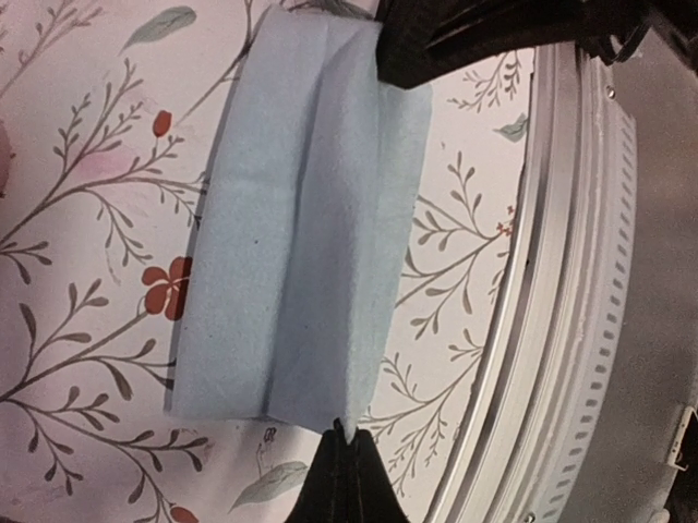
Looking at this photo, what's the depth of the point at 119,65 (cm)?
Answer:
8.9 centimetres
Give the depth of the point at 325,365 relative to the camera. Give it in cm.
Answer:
10.1 centimetres
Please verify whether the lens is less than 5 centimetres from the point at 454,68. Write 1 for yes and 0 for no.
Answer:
0
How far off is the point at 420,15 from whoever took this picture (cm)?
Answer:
7.8 centimetres
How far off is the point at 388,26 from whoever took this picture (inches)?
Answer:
3.5 inches
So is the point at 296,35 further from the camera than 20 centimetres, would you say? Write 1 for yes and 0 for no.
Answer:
0
